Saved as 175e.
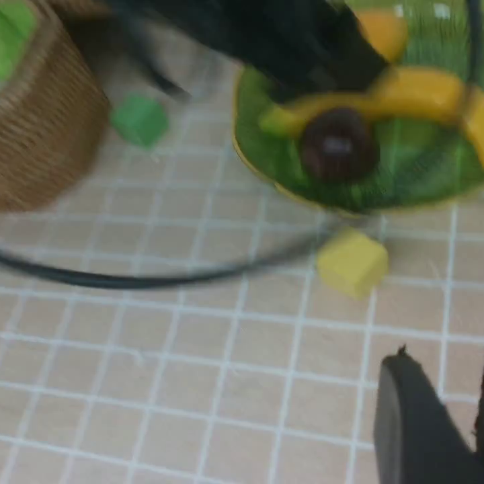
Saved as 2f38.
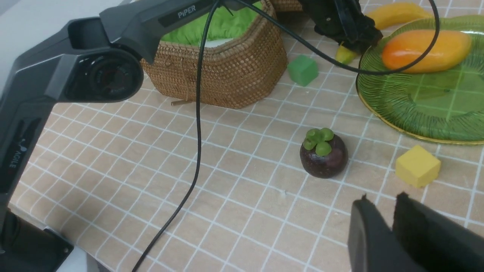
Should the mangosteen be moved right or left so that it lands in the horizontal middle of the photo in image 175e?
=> Left
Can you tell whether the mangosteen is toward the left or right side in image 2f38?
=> Right
